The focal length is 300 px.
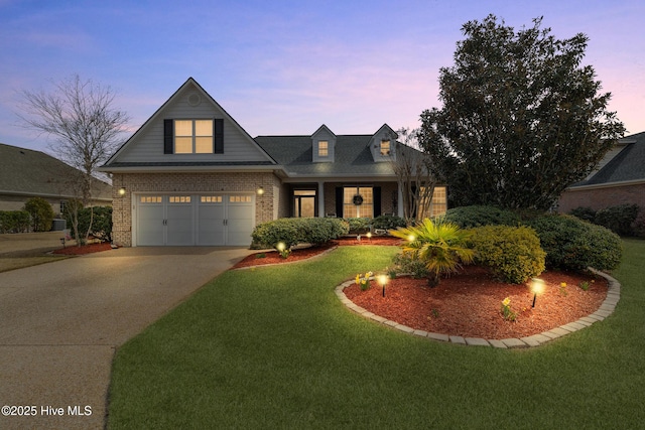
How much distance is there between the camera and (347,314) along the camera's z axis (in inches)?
195

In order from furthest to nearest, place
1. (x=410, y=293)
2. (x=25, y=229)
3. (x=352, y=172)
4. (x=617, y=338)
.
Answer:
(x=25, y=229), (x=352, y=172), (x=410, y=293), (x=617, y=338)

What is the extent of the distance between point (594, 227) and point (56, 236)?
92.0 feet

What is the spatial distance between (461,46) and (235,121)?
9463 mm

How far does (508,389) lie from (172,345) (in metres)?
3.91

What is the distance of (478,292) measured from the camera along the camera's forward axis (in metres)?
5.61

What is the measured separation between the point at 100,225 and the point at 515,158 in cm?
1723

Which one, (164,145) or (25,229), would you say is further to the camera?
(25,229)

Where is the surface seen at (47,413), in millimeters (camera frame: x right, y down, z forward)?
(-2473, 1788, 2691)

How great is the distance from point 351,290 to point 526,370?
330cm

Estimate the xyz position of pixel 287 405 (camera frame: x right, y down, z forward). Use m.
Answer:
(-0.32, 1.73, 2.72)

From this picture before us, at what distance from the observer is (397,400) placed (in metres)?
2.79

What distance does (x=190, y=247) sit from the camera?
1352 centimetres

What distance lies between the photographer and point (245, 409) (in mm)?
2660

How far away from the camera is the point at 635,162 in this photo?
18500 mm

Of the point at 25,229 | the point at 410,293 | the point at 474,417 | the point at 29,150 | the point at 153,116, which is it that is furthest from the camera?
the point at 29,150

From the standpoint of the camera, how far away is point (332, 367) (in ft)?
11.0

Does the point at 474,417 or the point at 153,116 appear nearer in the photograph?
the point at 474,417

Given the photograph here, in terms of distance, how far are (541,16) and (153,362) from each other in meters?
12.1

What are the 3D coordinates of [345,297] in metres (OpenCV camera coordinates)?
(0.44, 1.60, 5.79)

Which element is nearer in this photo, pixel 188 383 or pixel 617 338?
pixel 188 383

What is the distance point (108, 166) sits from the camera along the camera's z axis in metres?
13.3

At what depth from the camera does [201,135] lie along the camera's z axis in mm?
13867
